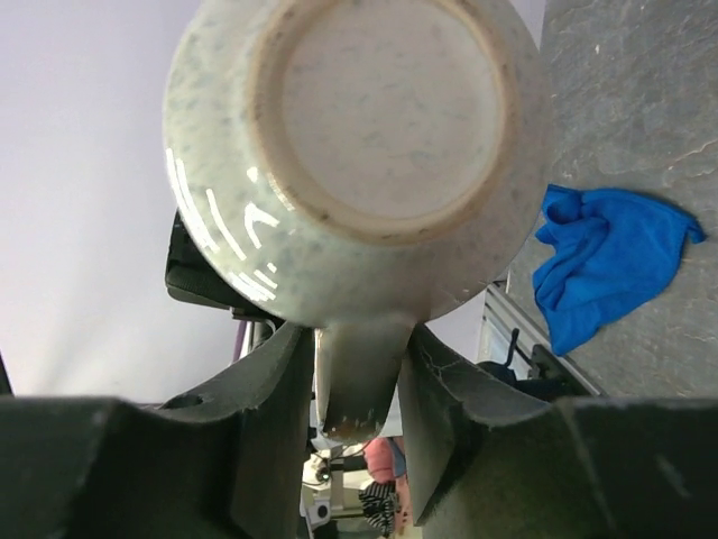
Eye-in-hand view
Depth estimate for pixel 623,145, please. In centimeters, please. Close to 46.6cm.
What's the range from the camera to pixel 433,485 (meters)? 0.066m, roughly.
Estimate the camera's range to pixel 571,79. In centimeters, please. I'd estimate 56.0cm.
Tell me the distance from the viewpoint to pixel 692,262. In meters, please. I'd estimate 0.383m.
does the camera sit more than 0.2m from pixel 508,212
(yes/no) no
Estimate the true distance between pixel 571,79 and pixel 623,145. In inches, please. 5.8in
